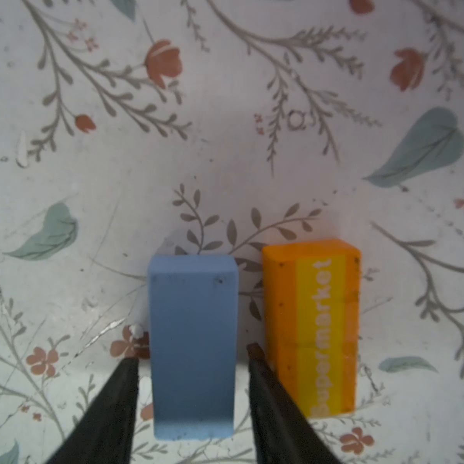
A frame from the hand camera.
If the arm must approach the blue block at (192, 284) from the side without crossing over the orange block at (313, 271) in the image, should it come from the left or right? Left.
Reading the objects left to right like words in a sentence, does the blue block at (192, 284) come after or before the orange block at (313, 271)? Before.
